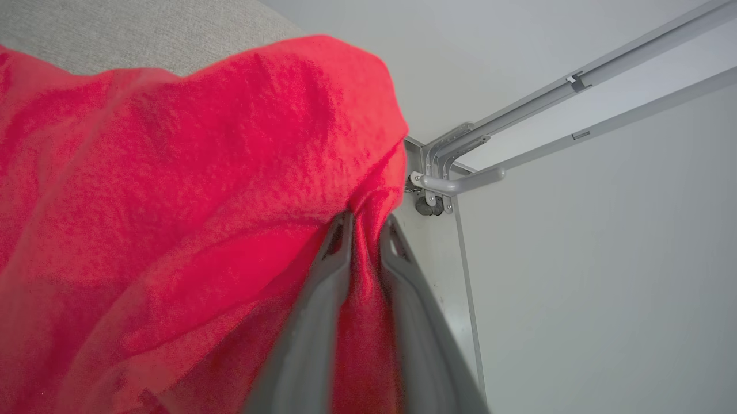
[request] I want to know how far the surface at (458,138) is from the camera.
[reply] 889 millimetres
[request] Do you think the surface at (111,57) or the surface at (465,71) is closer to the camera?
[reply] The surface at (111,57)
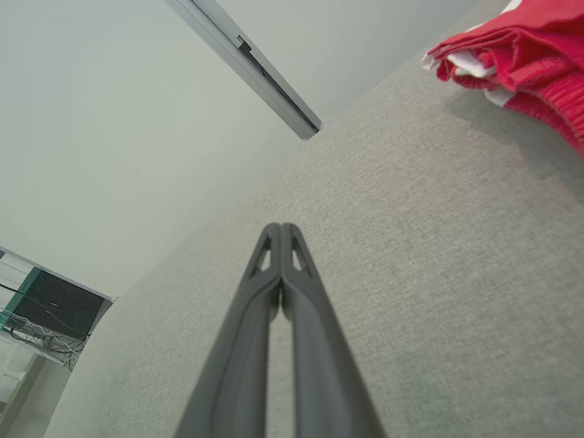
[request] I want to know how far the surface at (78,371) is from the camera.
[reply] 537 millimetres
[request] Do you think the surface at (312,150) or the surface at (22,395) is closer to the camera?
[reply] The surface at (312,150)
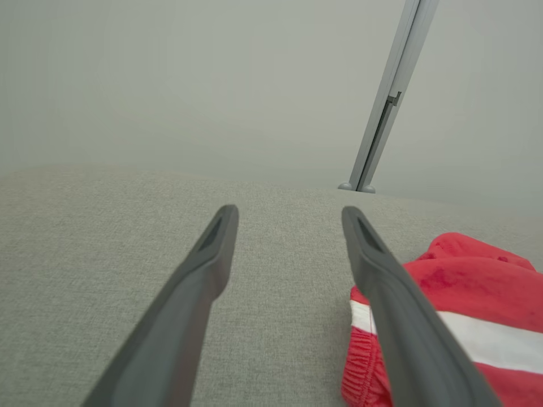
[request] I want to know how far the surface at (401,94) is from the camera.
[reply] 633 millimetres
[request] Do you think the surface at (155,175) or the surface at (124,255) is closer to the camera?
[reply] The surface at (124,255)
